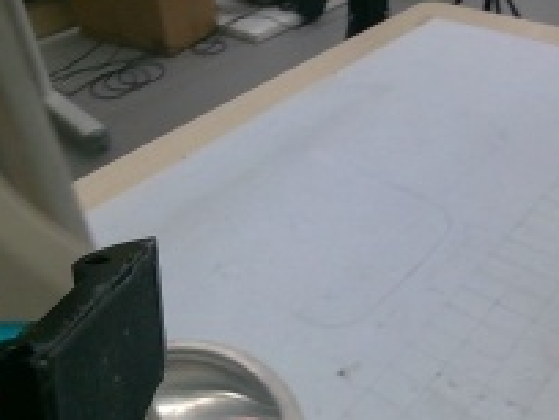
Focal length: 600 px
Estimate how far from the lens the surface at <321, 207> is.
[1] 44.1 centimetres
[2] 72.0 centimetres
[1]

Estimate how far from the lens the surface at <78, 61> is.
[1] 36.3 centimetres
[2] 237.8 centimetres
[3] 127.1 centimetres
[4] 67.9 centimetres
[2]

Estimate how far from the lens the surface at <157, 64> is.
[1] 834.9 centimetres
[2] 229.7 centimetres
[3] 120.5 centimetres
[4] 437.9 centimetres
[2]

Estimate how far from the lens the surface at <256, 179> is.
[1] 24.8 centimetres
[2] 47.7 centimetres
[2]

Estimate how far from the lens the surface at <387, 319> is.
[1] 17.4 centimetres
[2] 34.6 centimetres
[2]

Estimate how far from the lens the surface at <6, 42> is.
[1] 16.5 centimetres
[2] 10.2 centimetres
[1]

